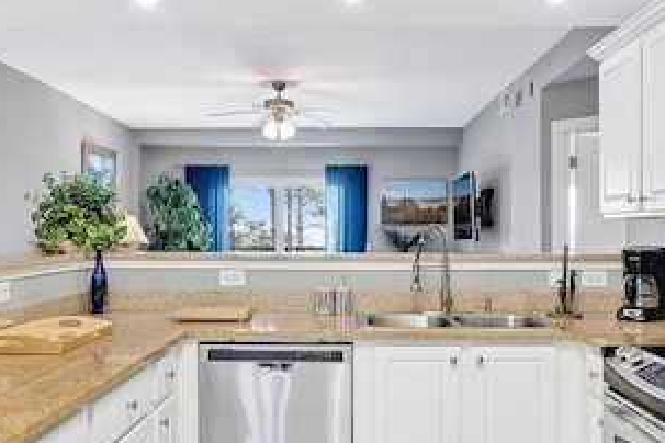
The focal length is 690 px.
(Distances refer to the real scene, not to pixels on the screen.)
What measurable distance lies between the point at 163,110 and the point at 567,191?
4.21 metres

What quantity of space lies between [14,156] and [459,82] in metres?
3.64

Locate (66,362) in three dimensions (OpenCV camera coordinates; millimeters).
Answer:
(-803, 431, 2074)

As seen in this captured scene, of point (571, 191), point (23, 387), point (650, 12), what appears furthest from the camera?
point (571, 191)

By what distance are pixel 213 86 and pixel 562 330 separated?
13.8 ft

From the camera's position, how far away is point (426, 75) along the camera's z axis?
224 inches

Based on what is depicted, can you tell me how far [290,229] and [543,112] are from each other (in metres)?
4.70

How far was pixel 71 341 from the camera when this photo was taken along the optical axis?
7.48ft

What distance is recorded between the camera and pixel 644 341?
2510mm

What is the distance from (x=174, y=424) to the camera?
8.52ft

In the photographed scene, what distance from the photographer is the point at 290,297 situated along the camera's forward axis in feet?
11.0

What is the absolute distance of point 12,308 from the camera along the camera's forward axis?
266 centimetres

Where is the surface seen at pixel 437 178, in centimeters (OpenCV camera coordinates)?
(134, -53, 875)

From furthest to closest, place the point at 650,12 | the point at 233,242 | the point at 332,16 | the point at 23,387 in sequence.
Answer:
1. the point at 233,242
2. the point at 332,16
3. the point at 650,12
4. the point at 23,387

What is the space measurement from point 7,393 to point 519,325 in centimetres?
223

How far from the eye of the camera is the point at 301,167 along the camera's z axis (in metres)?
9.01

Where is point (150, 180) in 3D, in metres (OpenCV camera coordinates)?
(-2.32, -0.50, 8.82)

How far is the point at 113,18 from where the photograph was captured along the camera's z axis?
346 cm

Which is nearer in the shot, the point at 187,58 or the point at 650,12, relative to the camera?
the point at 650,12

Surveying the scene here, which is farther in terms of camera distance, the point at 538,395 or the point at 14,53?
the point at 14,53

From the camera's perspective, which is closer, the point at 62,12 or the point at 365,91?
the point at 62,12

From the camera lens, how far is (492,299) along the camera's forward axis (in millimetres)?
3311

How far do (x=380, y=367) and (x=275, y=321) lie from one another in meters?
0.57
